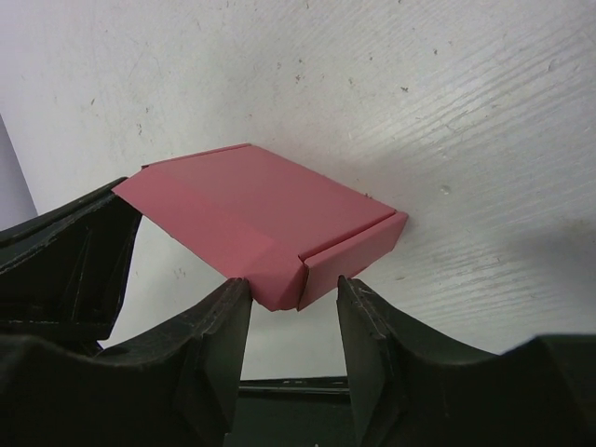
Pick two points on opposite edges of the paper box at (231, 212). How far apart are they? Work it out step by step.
True span ≈ 12.7 cm
Edge pixels: (140, 171), (359, 271)
Span in pixels = sqrt((359 - 140)^2 + (271 - 171)^2) = 241 px
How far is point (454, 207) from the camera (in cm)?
17.6
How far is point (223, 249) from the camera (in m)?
0.150
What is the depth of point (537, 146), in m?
0.149
